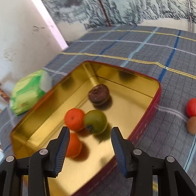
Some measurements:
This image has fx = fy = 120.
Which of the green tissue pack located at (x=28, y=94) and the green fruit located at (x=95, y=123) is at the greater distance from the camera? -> the green tissue pack
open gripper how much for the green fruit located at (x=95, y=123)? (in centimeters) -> about 3 centimeters
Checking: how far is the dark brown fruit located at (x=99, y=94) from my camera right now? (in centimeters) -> about 21 centimeters
